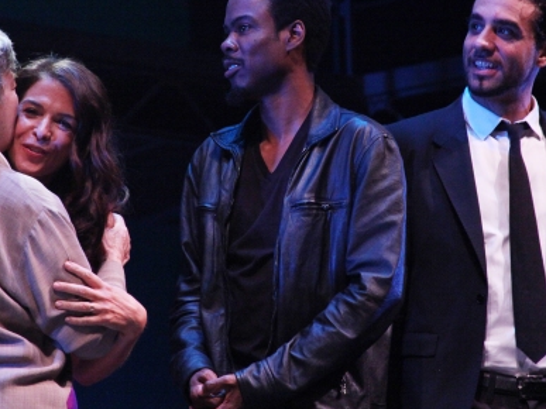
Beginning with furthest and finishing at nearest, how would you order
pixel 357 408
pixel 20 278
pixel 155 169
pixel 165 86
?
pixel 155 169
pixel 165 86
pixel 357 408
pixel 20 278

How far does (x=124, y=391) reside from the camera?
15199mm

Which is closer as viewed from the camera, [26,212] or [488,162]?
[26,212]

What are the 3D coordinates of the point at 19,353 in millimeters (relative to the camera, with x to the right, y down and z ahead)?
(-478, 280, 4527)

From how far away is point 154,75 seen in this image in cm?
1218

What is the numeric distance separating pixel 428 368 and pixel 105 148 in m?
1.05

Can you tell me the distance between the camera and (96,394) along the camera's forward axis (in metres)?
15.0

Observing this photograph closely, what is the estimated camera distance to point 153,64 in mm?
12078

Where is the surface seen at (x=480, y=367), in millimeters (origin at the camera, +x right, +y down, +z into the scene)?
(495, 389, 5748)

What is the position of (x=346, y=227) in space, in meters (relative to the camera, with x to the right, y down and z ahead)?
(0.18, 0.06, 5.81)

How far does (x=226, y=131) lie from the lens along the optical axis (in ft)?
21.0

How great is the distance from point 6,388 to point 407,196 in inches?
76.6

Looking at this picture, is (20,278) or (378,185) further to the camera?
(378,185)

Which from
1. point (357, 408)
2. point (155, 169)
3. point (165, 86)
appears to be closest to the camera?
point (357, 408)

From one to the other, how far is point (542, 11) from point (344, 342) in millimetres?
1479

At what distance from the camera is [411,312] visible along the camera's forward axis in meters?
5.99

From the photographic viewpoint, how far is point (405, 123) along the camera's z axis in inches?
255

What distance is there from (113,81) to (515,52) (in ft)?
19.5

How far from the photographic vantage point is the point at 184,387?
576 centimetres

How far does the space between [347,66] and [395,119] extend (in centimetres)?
41

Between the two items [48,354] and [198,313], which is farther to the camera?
[198,313]

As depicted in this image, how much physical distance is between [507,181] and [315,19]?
77 centimetres

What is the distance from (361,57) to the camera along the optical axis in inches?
567
